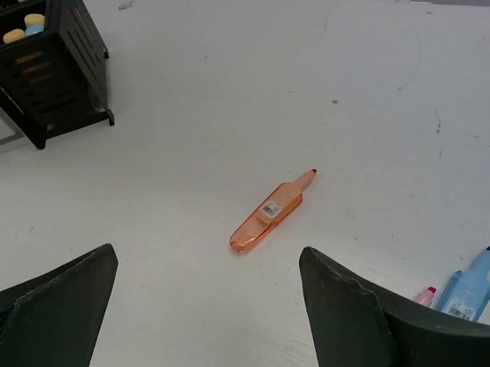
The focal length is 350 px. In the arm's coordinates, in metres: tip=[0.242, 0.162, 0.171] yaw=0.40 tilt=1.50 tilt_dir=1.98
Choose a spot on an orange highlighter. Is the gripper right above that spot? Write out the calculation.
Orange highlighter: at (285, 199)
Spot straight below the gripper: (253, 348)
Error right in the image ≈ 0.039 m
Error up in the image ≈ 0.130 m
Image right, in the arm's axes = (cos(yaw), sin(yaw)) = (cos(0.40), sin(0.40)) = (0.921, 0.389)
Image up, in the arm's axes = (-sin(yaw), cos(yaw)) = (-0.389, 0.921)
Move = error right × image right + error up × image up = 0.039 × (0.921, 0.389) + 0.130 × (-0.389, 0.921) = (-0.015, 0.135) m
Goal = tip + move = (0.242, 0.162) + (-0.015, 0.135) = (0.227, 0.297) m
Length of the move = √((-0.015)² + 0.135²) = 0.136 m
Lined up (within 0.02 m)? 0.136 ≥ 0.02, so no
